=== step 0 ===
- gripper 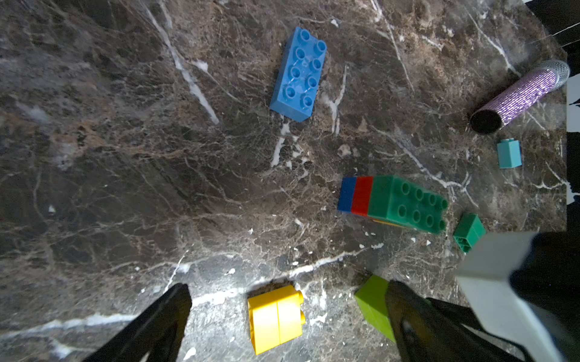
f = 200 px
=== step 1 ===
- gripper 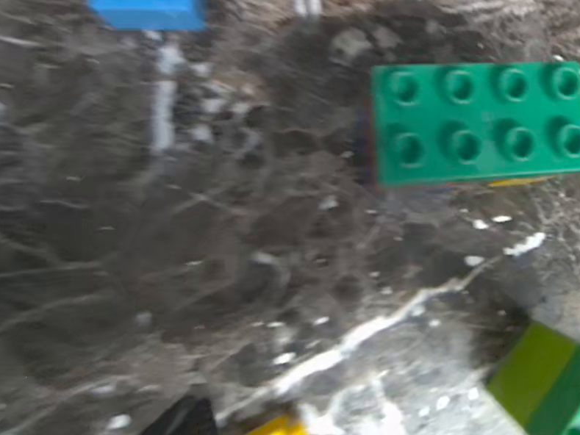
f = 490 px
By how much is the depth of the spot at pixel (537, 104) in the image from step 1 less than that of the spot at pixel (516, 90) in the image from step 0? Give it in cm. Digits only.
16.8

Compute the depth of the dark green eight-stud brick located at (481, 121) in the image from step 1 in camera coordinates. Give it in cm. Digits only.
13.0

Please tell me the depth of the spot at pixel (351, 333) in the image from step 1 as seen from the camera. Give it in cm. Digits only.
19.1

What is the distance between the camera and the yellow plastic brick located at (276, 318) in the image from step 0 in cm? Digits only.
15.4

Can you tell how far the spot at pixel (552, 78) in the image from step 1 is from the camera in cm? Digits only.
12.5

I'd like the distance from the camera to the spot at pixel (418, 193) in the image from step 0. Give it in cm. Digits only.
15.6

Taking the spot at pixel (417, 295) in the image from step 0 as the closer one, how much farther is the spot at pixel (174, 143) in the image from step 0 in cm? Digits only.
6.5

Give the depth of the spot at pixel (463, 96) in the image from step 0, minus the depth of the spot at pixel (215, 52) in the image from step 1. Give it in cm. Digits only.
9.9

